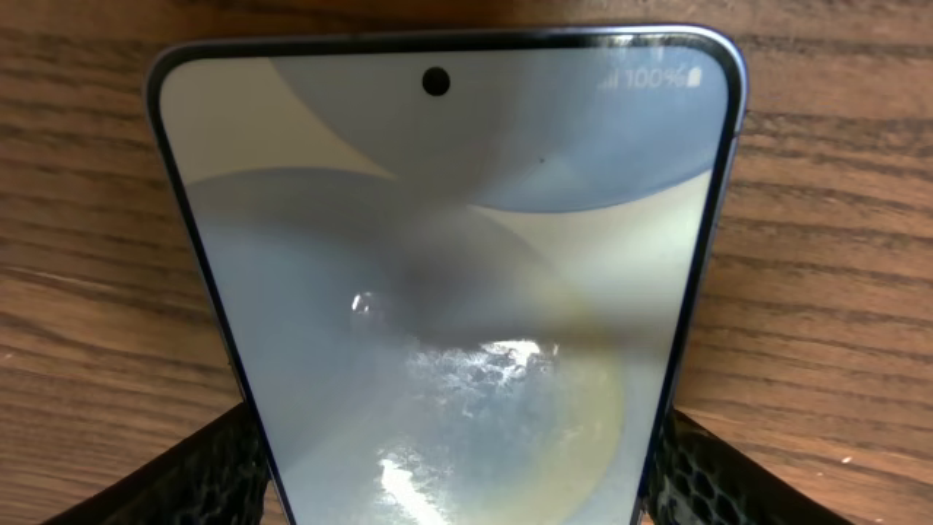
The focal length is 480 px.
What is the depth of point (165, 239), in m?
0.08
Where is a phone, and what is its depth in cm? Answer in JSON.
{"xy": [448, 187], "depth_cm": 6.4}
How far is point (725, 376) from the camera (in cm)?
9.2
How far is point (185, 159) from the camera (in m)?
0.06
